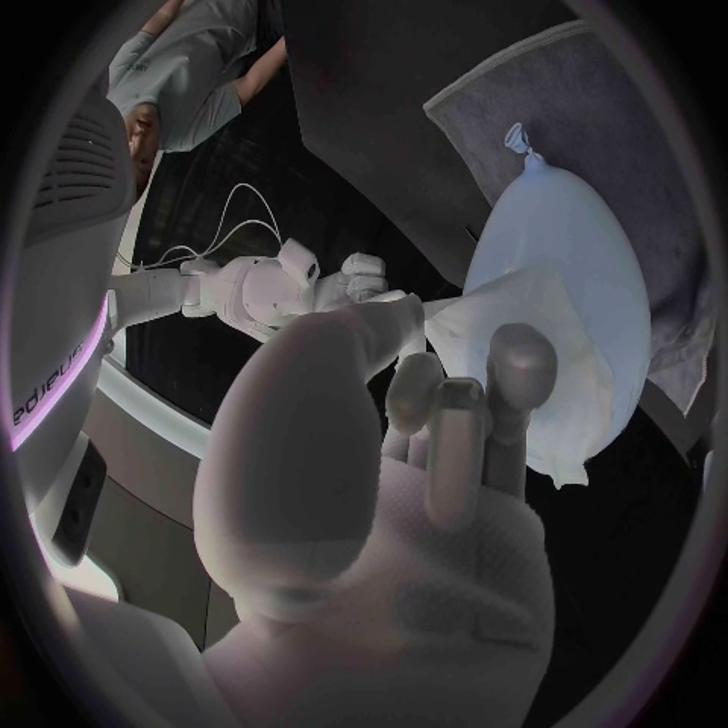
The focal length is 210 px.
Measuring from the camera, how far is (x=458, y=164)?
0.196 meters

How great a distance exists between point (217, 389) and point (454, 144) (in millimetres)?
1636

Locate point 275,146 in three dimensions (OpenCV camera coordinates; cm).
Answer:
(-44.8, -85.6, 72.7)

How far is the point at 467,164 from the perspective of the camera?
174mm

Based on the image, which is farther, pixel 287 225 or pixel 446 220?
pixel 287 225

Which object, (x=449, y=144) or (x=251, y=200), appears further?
(x=251, y=200)

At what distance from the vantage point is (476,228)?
29.7 centimetres

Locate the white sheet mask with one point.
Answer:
(552,313)

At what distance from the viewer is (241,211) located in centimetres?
81.1

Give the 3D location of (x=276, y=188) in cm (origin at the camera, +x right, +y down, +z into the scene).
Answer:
(-44.8, -70.1, 82.2)

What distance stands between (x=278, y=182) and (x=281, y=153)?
12.2 centimetres

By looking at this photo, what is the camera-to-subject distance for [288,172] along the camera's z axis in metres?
0.804

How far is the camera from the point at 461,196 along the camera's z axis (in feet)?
0.826

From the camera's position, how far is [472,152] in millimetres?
155

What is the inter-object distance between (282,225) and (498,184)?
1024 millimetres

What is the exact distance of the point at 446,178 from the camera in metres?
0.238

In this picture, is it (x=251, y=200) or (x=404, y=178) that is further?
(x=251, y=200)

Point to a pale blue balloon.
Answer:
(583, 258)

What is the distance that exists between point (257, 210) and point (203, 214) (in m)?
0.294

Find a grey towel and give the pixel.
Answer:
[607,106]
